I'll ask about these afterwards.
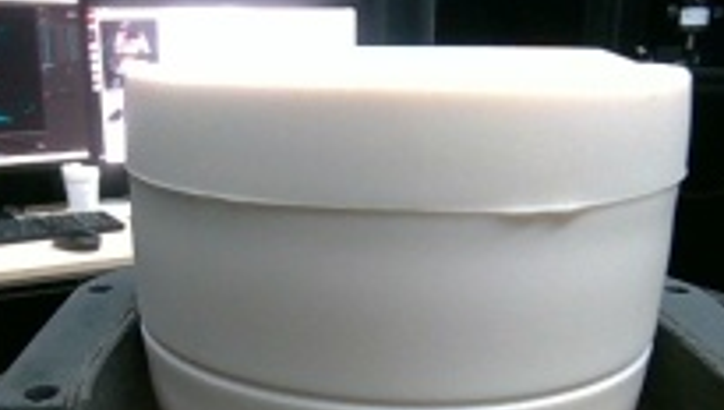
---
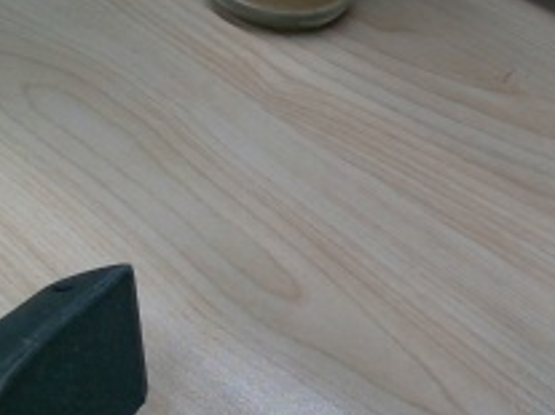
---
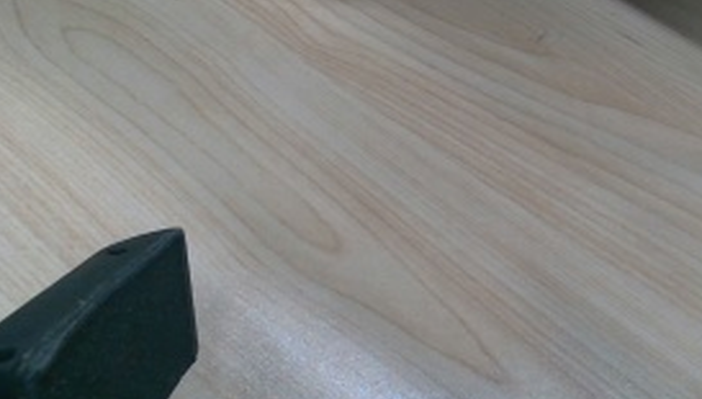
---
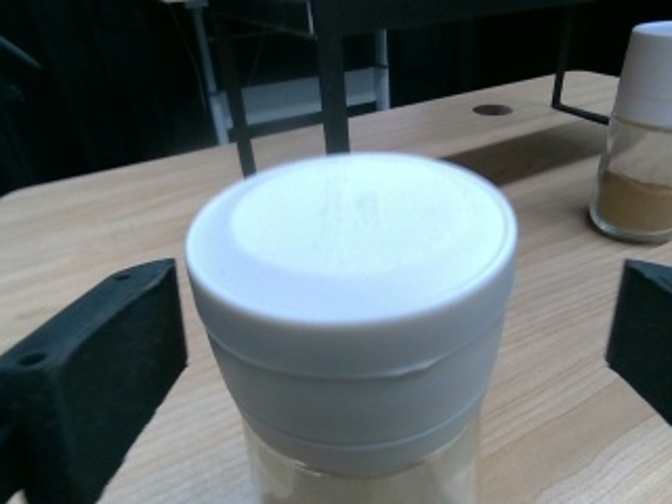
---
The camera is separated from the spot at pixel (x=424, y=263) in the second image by 11.7 cm.
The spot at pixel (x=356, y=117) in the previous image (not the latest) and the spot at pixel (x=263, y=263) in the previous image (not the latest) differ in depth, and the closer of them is the spot at pixel (x=263, y=263) in the previous image (not the latest).
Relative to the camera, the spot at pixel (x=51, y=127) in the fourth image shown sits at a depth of 170.9 cm.
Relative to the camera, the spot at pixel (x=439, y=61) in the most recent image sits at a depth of 180.3 cm.
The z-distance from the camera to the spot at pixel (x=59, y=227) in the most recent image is 31.9 cm.
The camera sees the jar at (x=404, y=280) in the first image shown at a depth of 5.7 cm.
